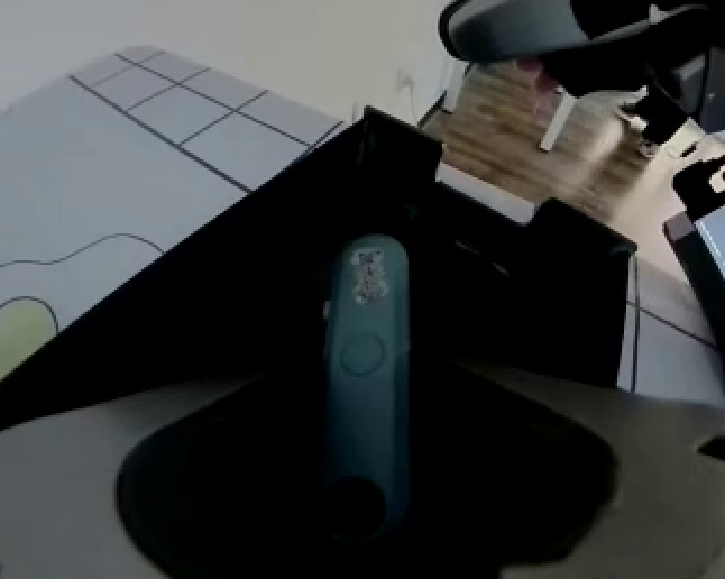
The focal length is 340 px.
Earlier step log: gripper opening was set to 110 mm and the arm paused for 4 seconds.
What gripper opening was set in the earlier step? The gripper opening was set to 110 mm.
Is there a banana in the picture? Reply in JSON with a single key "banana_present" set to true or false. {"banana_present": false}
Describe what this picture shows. A teal, rounded-end handheld item with a small bear-shaped decoration sits among black gripper parts, above a white surface with dark printed lines, with a wooden floor in the background.
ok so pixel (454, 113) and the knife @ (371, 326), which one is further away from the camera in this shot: Pixel (454, 113).
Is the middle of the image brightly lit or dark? The middle of the image is dark, with black parts that show little detail.
